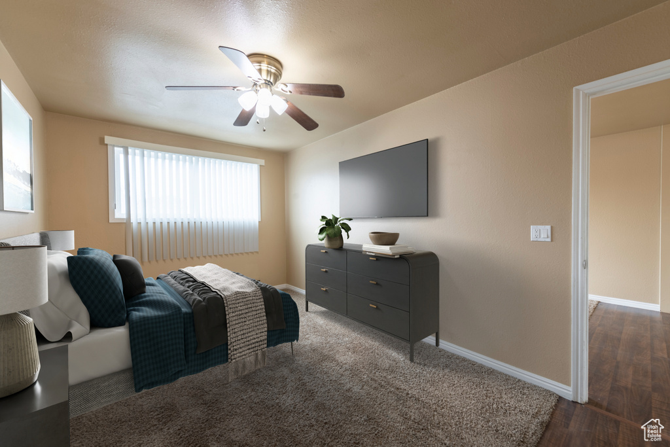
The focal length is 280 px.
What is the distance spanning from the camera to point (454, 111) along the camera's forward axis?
2.57m

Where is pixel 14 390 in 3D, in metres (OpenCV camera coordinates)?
(-1.09, 0.57, 0.96)

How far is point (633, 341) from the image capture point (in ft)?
9.02

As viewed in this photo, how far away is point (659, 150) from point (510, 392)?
405 cm

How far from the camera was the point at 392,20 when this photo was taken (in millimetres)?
1723

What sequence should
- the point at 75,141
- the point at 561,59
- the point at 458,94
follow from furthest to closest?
the point at 75,141, the point at 458,94, the point at 561,59

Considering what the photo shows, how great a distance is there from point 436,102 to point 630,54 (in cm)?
129

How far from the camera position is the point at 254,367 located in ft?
6.98

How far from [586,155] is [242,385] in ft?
9.49

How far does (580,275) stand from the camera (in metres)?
1.91

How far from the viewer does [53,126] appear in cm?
312

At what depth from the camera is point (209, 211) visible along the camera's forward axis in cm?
416

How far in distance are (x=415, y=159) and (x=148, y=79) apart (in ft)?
8.20

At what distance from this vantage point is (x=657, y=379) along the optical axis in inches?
82.8

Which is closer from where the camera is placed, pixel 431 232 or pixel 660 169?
pixel 431 232

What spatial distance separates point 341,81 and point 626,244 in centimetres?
463

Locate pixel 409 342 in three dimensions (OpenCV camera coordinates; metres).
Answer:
(0.64, 1.02, 2.43)

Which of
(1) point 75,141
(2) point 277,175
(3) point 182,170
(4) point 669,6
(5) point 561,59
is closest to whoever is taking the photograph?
(4) point 669,6

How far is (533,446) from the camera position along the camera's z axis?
152 cm

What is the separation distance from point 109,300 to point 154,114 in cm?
234

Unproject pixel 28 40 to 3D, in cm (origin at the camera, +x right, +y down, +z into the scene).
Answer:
(-203, -121, 187)

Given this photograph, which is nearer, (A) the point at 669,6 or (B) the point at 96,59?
(A) the point at 669,6

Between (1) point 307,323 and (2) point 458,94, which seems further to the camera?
(1) point 307,323
